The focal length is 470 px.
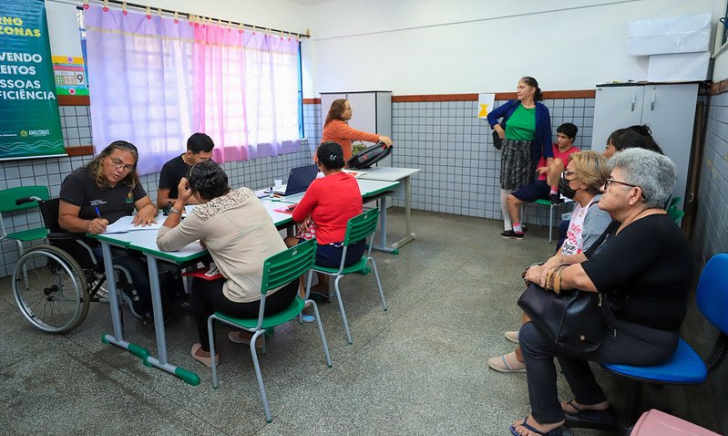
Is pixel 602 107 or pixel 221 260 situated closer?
pixel 221 260

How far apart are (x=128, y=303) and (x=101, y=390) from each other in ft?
2.06

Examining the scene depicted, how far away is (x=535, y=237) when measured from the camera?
503cm

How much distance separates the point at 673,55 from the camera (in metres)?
4.23

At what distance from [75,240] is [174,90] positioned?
8.40 ft

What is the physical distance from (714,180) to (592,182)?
1202 mm

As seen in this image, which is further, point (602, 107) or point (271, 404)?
point (602, 107)

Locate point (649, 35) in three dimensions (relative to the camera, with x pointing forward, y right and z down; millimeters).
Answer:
(4312, 2610, -1672)

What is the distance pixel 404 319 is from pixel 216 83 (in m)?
3.65

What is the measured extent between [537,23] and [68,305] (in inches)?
199

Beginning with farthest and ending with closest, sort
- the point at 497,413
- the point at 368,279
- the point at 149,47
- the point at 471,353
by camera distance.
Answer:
the point at 149,47 → the point at 368,279 → the point at 471,353 → the point at 497,413

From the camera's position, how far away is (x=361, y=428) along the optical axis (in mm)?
2133

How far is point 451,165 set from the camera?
5930mm

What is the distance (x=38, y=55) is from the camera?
12.7 feet

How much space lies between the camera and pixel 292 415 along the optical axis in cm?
223

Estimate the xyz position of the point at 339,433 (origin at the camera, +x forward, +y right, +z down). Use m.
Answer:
(2.10, -0.11, 0.96)

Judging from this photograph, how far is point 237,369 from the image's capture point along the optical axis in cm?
261

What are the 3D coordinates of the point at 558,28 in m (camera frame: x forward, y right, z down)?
(4.86, 2.01, -1.95)

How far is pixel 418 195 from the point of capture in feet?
20.6

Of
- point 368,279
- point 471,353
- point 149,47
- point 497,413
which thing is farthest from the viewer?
point 149,47

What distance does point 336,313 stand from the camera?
3328 mm

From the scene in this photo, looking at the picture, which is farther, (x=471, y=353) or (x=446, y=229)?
(x=446, y=229)

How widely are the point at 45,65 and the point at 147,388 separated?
303cm
